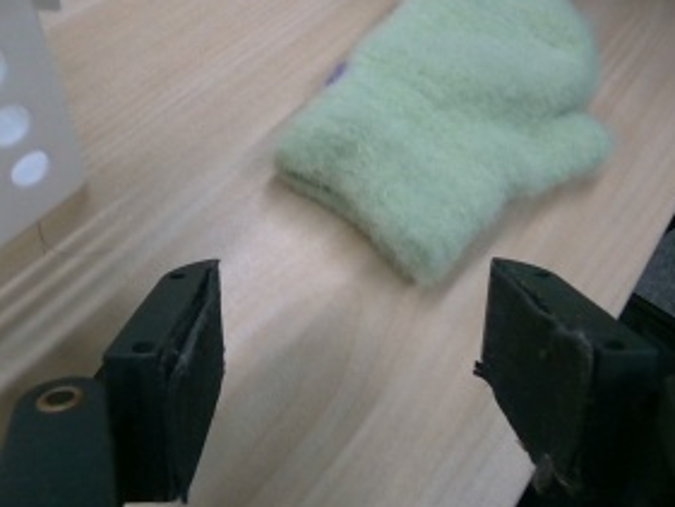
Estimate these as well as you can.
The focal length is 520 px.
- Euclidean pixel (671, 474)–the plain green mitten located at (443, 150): 10 cm
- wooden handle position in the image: no wooden handle in view
